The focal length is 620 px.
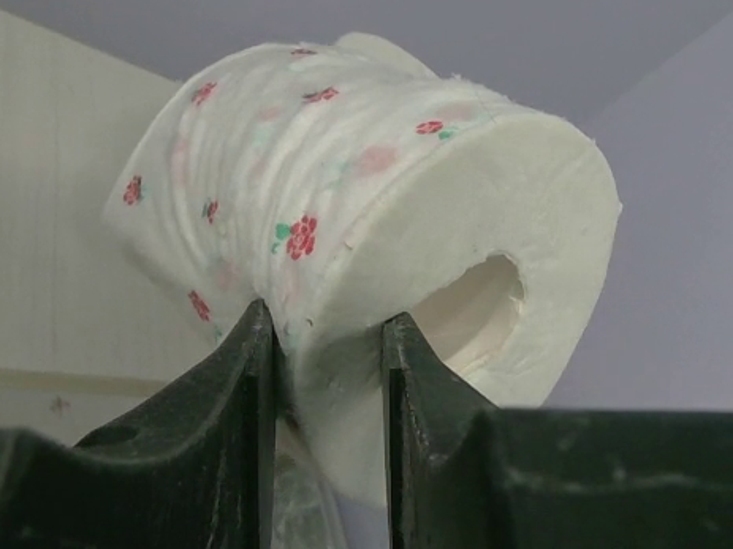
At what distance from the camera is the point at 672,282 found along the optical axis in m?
0.547

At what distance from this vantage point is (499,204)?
0.143m

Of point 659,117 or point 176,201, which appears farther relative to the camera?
point 659,117

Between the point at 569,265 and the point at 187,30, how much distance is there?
33.4cm

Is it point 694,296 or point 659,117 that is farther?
point 659,117

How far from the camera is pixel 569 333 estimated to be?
18.4cm

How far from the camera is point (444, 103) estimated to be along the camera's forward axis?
0.453 ft

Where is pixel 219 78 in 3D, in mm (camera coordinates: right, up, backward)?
(-41, 55, -172)

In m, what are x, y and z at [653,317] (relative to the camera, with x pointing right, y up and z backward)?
(0.255, -0.038, -0.554)

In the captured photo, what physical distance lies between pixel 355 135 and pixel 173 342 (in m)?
0.173

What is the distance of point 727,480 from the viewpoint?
3.2 centimetres

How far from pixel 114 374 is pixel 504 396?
0.508ft

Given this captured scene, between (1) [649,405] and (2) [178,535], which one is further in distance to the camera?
(1) [649,405]

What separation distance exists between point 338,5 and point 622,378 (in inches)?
15.87

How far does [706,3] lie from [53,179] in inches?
21.09

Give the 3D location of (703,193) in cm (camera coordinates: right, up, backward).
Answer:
(29.3, 7.0, -53.6)

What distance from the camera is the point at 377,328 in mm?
136

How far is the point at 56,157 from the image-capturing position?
0.928 ft

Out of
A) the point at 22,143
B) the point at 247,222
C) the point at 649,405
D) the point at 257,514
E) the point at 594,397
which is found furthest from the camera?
the point at 594,397

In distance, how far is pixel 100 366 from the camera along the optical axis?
0.806 feet

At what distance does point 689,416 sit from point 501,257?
12.9 cm

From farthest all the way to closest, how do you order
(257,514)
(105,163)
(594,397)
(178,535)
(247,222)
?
1. (594,397)
2. (105,163)
3. (247,222)
4. (257,514)
5. (178,535)

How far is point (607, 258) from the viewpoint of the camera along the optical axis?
0.586ft
